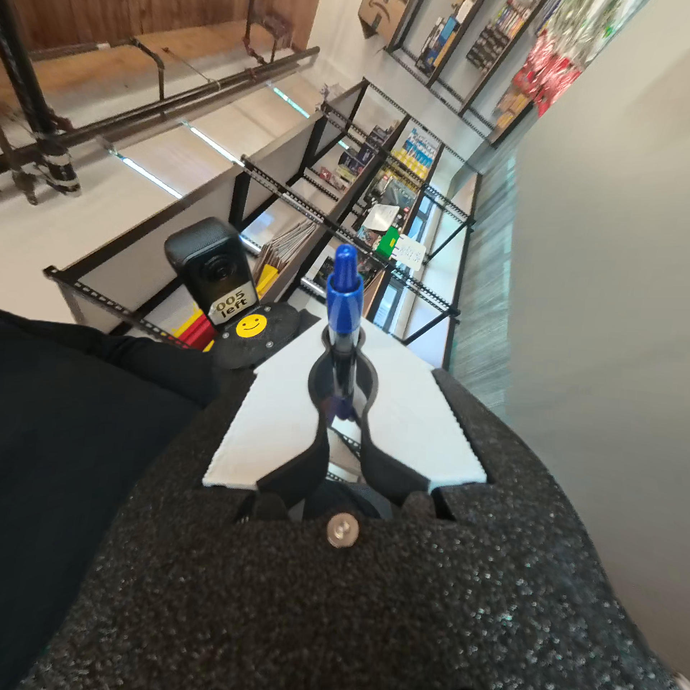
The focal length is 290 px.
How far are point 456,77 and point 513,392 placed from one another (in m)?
5.123

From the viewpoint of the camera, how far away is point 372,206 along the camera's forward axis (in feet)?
8.454

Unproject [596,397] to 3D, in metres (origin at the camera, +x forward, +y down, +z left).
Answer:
(0.227, 0.041, -0.197)

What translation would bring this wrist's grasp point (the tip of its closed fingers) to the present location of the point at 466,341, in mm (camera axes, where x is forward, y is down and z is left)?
(1729, -11, -791)

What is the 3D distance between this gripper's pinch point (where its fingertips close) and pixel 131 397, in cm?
23.6

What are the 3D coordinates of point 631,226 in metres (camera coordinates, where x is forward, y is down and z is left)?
(0.287, -0.117, -0.285)

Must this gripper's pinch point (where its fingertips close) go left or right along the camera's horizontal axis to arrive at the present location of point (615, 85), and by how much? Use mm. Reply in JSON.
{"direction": "right", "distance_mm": 435}

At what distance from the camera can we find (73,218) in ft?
5.942

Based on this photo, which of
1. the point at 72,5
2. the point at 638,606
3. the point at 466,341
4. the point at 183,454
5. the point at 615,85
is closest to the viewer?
the point at 183,454

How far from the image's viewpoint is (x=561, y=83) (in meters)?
0.798

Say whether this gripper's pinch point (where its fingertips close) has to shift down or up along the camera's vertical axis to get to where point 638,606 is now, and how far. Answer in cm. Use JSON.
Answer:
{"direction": "down", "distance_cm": 15.1}

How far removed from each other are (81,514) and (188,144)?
316.7cm

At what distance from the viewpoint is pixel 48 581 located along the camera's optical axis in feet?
0.543

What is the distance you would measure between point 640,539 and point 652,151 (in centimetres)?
39.8

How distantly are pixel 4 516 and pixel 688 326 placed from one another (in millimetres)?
456

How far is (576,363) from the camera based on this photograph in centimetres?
25.7

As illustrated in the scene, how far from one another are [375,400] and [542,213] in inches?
20.32

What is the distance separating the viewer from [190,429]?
0.246ft

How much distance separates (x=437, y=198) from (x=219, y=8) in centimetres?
315.3

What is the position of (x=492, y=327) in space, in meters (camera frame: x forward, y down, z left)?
(1.703, -0.100, -0.870)

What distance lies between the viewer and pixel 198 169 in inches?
95.44

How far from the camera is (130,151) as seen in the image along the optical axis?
220.2 centimetres

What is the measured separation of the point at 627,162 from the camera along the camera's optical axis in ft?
1.125

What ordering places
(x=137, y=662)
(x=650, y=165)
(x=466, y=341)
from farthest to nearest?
(x=466, y=341)
(x=650, y=165)
(x=137, y=662)

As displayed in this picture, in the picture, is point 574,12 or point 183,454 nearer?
point 183,454

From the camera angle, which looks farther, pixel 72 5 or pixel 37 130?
pixel 72 5

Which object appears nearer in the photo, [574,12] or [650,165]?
[650,165]
